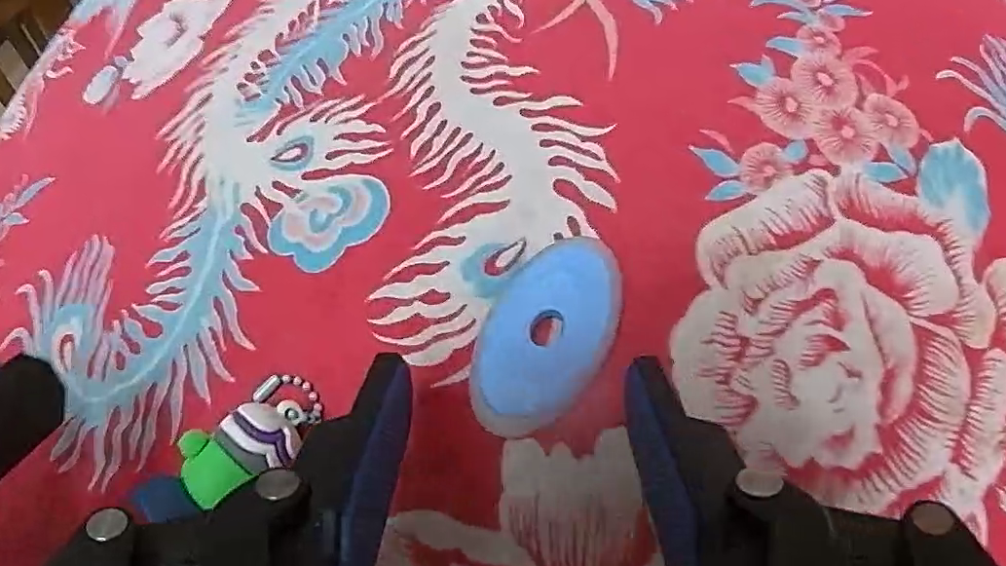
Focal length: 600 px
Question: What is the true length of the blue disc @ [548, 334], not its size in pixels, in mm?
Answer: roughly 54mm

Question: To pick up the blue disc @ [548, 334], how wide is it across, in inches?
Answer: roughly 1.2in

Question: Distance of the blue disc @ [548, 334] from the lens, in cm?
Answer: roughly 14.2cm

